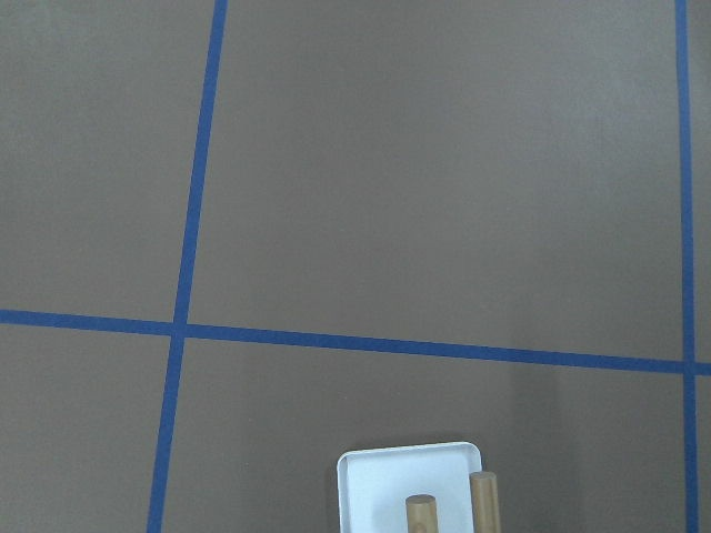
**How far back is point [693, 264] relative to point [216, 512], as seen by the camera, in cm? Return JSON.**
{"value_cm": 6}

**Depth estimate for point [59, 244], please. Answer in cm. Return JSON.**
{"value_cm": 39}

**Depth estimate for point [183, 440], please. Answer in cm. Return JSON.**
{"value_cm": 37}

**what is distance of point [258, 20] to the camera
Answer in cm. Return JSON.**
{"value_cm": 42}

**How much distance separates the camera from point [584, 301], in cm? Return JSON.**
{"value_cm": 41}

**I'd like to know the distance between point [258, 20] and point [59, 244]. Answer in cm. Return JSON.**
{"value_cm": 24}

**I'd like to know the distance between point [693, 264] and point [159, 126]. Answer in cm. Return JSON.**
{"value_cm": 45}

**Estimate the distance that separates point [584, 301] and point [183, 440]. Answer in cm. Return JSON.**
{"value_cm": 32}

